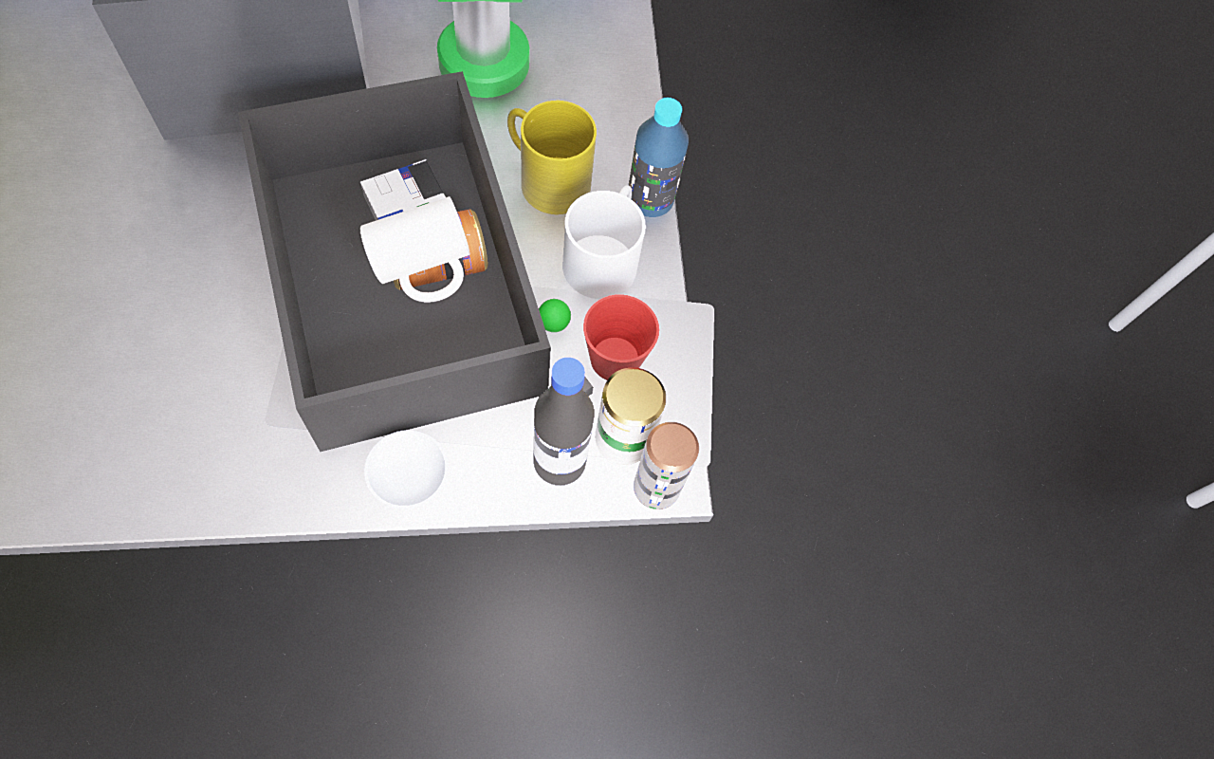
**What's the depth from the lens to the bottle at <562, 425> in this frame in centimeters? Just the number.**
90.5

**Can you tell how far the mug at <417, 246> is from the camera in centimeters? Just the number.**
100.5

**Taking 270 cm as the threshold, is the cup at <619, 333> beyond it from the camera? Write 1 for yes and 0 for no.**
0

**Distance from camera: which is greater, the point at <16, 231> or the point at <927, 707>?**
point at <927, 707>

